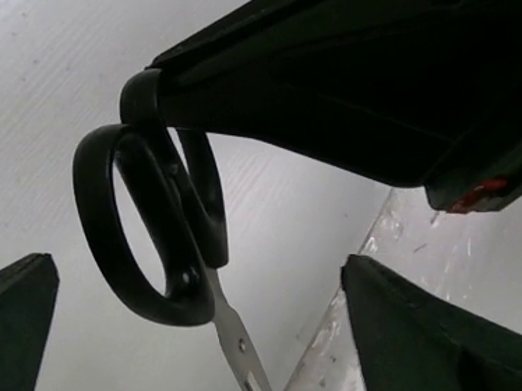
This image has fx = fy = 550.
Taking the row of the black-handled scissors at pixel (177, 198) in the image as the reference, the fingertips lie below it.
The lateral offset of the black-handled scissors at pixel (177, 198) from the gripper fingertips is 5 mm left.
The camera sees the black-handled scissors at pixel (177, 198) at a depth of 135 mm.
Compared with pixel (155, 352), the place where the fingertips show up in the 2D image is higher.
